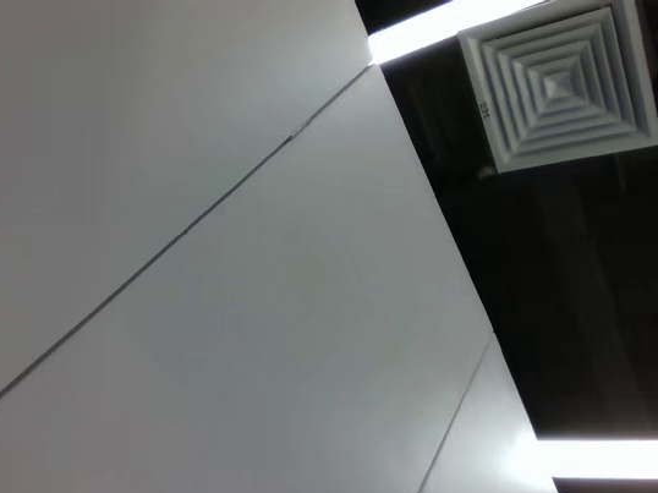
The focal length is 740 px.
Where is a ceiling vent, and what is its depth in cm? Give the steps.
Position in the image: (558, 67)
Opposite edges: (477, 98), (646, 64)
Apparent span = sqrt((646 - 477)**2 + (98 - 64)**2) = 172 px
Physical span ~ 37.4 cm
Depth = focal length * physical span / apparent span = 740 * 37.4 / 172 = 160.9 cm
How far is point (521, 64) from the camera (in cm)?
169.4
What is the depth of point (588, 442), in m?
2.916
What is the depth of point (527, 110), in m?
1.770
